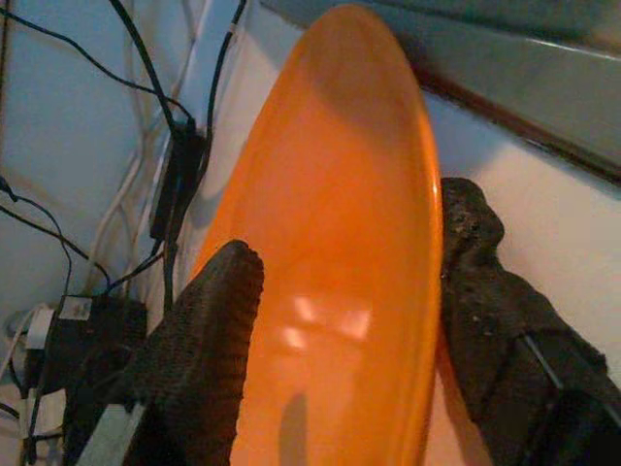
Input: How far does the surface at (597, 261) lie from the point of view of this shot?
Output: It's about 8.0 cm away.
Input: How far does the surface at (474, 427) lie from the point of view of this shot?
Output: It's about 8.1 cm away.
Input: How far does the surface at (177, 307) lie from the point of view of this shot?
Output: It's about 7.6 cm away.
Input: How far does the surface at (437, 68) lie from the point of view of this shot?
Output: It's about 12.8 cm away.
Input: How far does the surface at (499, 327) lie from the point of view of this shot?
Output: It's about 6.6 cm away.
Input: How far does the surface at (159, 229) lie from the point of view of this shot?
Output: It's about 44.9 cm away.
